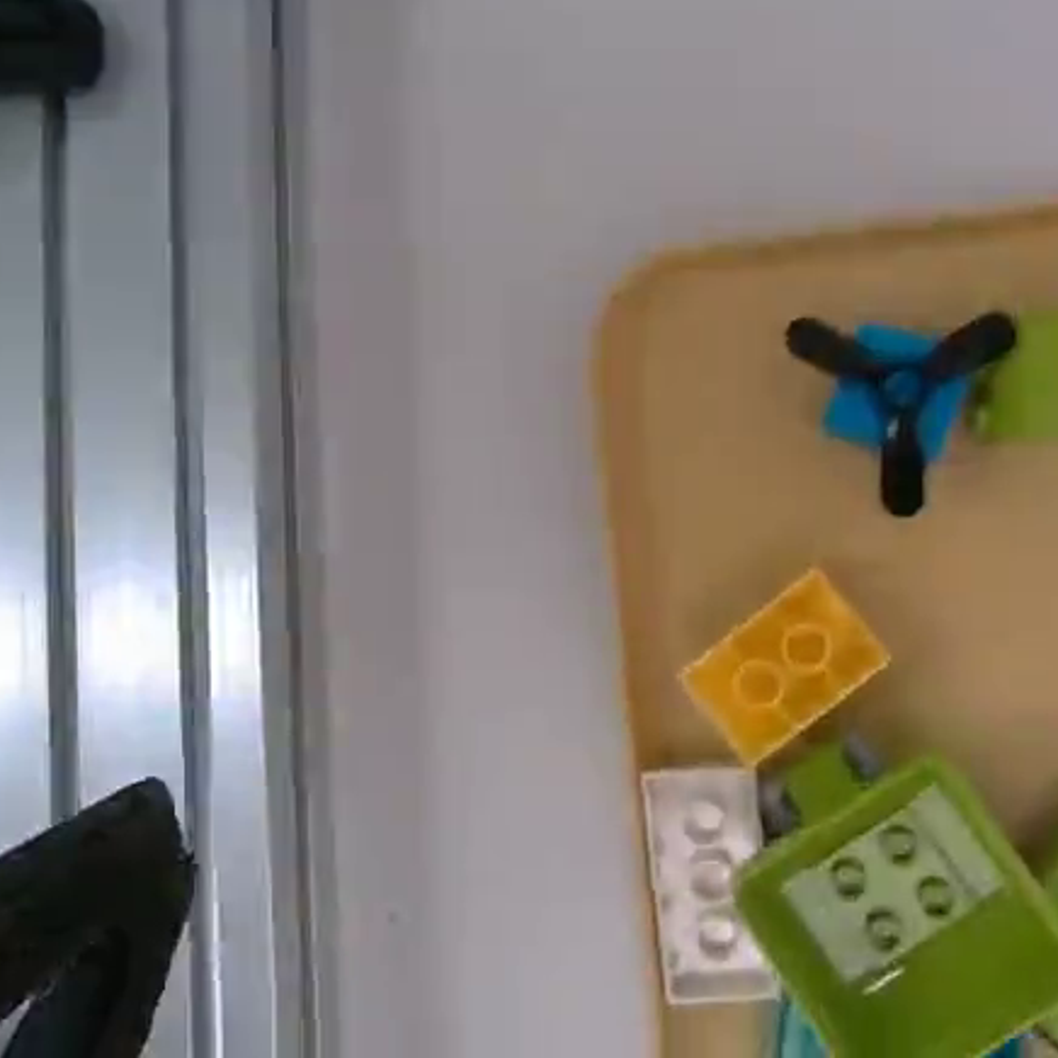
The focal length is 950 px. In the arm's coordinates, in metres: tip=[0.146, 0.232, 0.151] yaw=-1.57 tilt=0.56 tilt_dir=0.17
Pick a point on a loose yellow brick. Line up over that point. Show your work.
Loose yellow brick: at (789, 666)
Where the gripper would land: (711, 662)
Error right in the image ≈ 0.022 m
Error up in the image ≈ -0.001 m
Image right, in the arm's axes = (cos(yaw), sin(yaw)) = (cos(-1.57), sin(-1.57)) = (0.001, -1.000)
Image up, in the arm's axes = (-sin(yaw), cos(yaw)) = (1.000, 0.001)
Move = error right × image right + error up × image up = 0.022 × (0.001, -1.000) + (-0.001) × (1.000, 0.001) = (-0.001, -0.022) m
Goal = tip + move = (0.146, 0.232) + (-0.001, -0.022) = (0.145, 0.210) m
Distance to move = √((-0.001)² + (-0.022)²) = 0.022 m
Lined up already (within 0.02 m)? 0.022 ≥ 0.02, so no
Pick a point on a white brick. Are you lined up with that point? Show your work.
White brick: at (707, 877)
Where the gripper would land: (711, 662)
Error right in the image ≈ -0.002 m
Error up in the image ≈ -0.062 m
Image right, in the arm's axes = (cos(yaw), sin(yaw)) = (cos(-1.57), sin(-1.57)) = (0.001, -1.000)
Image up, in the arm's axes = (-sin(yaw), cos(yaw)) = (1.000, 0.001)
Move = error right × image right + error up × image up = -0.002 × (0.001, -1.000) + (-0.062) × (1.000, 0.001) = (-0.062, 0.002) m
Goal = tip + move = (0.146, 0.232) + (-0.062, 0.002) = (0.084, 0.234) m
Distance to move = √((-0.062)² + 0.002²) = 0.062 m
Lined up (within 0.02 m)? 0.062 ≥ 0.02, so no
